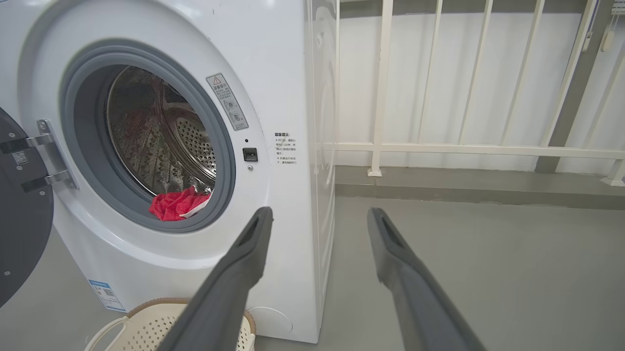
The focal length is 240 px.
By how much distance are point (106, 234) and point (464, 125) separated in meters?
1.42

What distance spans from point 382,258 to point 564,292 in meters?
0.96

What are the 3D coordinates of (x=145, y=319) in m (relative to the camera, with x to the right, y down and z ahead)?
(-0.373, 0.284, 0.527)

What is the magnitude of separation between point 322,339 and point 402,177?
96.5cm

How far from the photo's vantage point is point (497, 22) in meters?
1.00

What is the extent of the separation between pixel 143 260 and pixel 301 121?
47.5 cm

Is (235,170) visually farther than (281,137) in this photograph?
Yes

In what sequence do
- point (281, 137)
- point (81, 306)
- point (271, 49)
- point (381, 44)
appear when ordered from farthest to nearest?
point (381, 44)
point (81, 306)
point (281, 137)
point (271, 49)

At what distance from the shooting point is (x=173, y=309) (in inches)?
21.25

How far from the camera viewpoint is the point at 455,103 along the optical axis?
3.873 ft

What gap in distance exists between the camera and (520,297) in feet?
2.16

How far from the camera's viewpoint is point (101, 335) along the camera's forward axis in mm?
444

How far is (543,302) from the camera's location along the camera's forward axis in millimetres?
634

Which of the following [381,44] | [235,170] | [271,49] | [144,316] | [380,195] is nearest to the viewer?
[271,49]

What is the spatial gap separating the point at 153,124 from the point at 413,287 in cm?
88.6

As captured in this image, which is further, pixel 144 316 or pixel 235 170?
pixel 144 316

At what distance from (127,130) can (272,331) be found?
0.64m

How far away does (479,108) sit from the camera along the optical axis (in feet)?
3.81

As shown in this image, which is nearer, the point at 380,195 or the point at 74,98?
the point at 74,98

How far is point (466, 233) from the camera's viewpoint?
0.94m

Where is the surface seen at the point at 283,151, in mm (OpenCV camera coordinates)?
(-40, -62, 351)

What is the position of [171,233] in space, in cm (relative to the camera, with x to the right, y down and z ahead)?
(-29.3, 8.3, 49.7)

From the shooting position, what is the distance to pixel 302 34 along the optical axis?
0.28m
